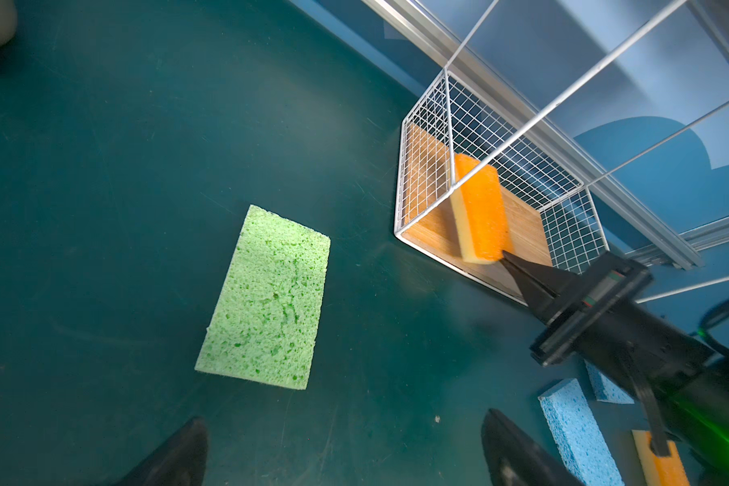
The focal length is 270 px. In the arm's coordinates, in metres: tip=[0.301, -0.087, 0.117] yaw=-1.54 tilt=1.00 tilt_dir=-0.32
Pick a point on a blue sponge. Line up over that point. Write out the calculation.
Blue sponge: pixel (585, 452)
Where the gripper would land: (264, 417)
Error right in the picture ≈ 0.355 m
Error up in the picture ≈ -0.039 m
Picture right, in the arm's axes = (cos(yaw), sin(yaw)) = (cos(-1.54), sin(-1.54)) = (0.031, -1.000)
Picture up, in the arm's axes = (-sin(yaw), cos(yaw)) = (1.000, 0.031)
Move = error right * picture right + error up * picture up = 0.355 * (0.031, -1.000) + (-0.039) * (1.000, 0.031) = (-0.028, -0.356) m
Target = tip + move = (0.301, -0.087) + (-0.028, -0.356) = (0.273, -0.443) m
Length of the move = sqrt((-0.028)^2 + (-0.356)^2) = 0.357 m
Lined up already (within 0.02 m)? 0.357 >= 0.02, so no
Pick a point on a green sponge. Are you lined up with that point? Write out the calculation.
Green sponge: pixel (261, 333)
Where the gripper would land: (264, 417)
Error right in the picture ≈ -0.013 m
Error up in the picture ≈ 0.045 m
Picture right, in the arm's axes = (cos(yaw), sin(yaw)) = (cos(-1.54), sin(-1.54)) = (0.031, -1.000)
Picture up, in the arm's axes = (-sin(yaw), cos(yaw)) = (1.000, 0.031)
Move = error right * picture right + error up * picture up = -0.013 * (0.031, -1.000) + 0.045 * (1.000, 0.031) = (0.045, 0.014) m
Target = tip + move = (0.301, -0.087) + (0.045, 0.014) = (0.346, -0.073) m
Length of the move = sqrt(0.045^2 + 0.014^2) = 0.047 m
Lined up (within 0.02 m)? 0.047 >= 0.02, so no
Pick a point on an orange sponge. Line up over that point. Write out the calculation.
Orange sponge: pixel (476, 199)
Where the gripper would land: (264, 417)
Error right in the picture ≈ 0.194 m
Error up in the picture ≈ 0.195 m
Picture right, in the arm's axes = (cos(yaw), sin(yaw)) = (cos(-1.54), sin(-1.54)) = (0.031, -1.000)
Picture up, in the arm's axes = (-sin(yaw), cos(yaw)) = (1.000, 0.031)
Move = error right * picture right + error up * picture up = 0.194 * (0.031, -1.000) + 0.195 * (1.000, 0.031) = (0.201, -0.188) m
Target = tip + move = (0.301, -0.087) + (0.201, -0.188) = (0.502, -0.275) m
Length of the move = sqrt(0.201^2 + (-0.188)^2) = 0.275 m
Lined up already (within 0.02 m)? 0.275 >= 0.02, so no
